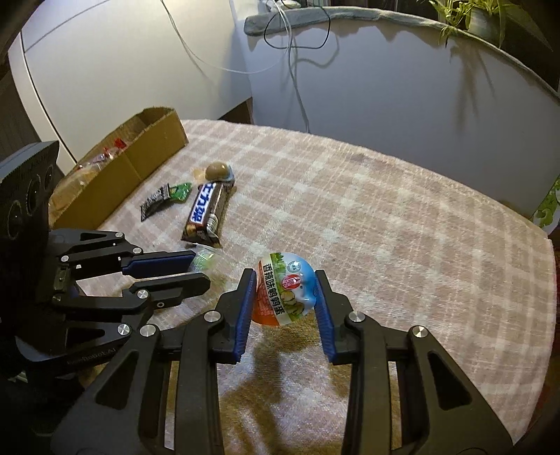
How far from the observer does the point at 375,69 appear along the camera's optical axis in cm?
42.8

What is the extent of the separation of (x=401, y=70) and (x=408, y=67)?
24mm

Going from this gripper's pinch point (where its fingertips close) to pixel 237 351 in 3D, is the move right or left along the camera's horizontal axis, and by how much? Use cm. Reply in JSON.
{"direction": "left", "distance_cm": 1.7}

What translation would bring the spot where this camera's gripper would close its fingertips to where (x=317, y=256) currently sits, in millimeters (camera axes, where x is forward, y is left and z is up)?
(36, -27, 9)

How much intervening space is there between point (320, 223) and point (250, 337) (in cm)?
10.8

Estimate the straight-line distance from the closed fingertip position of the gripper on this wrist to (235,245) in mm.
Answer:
68

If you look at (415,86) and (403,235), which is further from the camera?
(415,86)

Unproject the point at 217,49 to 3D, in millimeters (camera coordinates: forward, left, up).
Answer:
(497, 202, 538)

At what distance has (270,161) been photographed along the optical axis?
0.243 m

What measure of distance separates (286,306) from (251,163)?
0.596 feet

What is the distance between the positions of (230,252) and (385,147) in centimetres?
61.2

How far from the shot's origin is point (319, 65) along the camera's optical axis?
1.659 ft

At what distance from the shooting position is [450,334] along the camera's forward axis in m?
0.104

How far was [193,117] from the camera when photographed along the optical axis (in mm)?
563

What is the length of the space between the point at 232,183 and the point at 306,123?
58.8 centimetres

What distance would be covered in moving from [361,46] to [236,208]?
546 millimetres

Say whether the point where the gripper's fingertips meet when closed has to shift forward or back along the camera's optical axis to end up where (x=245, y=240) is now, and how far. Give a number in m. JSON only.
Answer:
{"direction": "forward", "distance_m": 0.054}

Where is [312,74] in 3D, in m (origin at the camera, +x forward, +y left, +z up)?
(0.541, -0.093, 0.445)

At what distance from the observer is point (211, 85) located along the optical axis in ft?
1.826

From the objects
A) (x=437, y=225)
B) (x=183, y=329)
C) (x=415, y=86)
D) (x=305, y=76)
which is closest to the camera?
(x=183, y=329)

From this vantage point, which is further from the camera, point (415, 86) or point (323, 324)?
point (415, 86)

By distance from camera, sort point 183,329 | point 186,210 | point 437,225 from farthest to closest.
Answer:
1. point 186,210
2. point 437,225
3. point 183,329

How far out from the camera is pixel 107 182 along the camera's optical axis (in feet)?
0.702

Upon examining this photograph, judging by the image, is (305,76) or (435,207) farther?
(305,76)

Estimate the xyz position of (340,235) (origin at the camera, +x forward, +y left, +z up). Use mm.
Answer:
(172, -48, -12)

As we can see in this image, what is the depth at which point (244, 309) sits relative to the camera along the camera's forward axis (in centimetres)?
8.5

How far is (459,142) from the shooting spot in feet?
1.383
